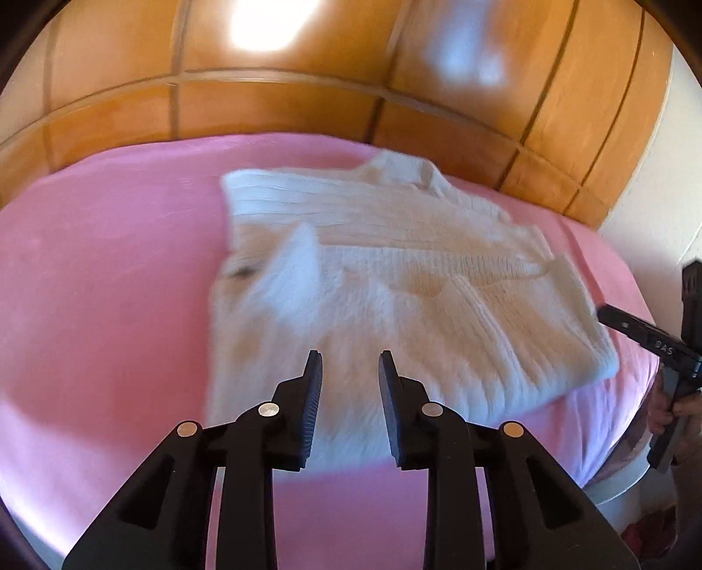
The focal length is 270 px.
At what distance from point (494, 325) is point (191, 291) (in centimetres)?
25.0

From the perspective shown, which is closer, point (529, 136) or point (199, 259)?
point (199, 259)

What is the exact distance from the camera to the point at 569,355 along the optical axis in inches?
8.25

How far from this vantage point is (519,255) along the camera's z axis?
33.5 cm

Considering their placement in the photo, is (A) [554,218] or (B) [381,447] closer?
(B) [381,447]

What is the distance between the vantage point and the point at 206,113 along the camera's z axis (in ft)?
1.173

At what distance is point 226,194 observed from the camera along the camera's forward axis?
0.266 m

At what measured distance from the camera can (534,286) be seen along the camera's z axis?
0.296 metres

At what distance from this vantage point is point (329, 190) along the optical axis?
30.3cm

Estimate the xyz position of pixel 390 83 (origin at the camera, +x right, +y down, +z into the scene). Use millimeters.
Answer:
(73, -379, 383)

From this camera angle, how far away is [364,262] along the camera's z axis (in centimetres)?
24.3

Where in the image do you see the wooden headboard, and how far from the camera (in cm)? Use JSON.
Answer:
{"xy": [272, 105], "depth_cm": 38.2}

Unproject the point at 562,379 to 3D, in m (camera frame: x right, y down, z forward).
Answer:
(0.210, 0.088, 0.195)

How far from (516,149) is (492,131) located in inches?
3.80

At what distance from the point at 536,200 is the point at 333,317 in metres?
0.784

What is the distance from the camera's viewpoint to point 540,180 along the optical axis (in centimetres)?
58.8

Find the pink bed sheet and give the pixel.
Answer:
(109, 272)

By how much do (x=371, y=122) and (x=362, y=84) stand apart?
0.080 m

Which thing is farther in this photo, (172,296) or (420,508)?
(172,296)
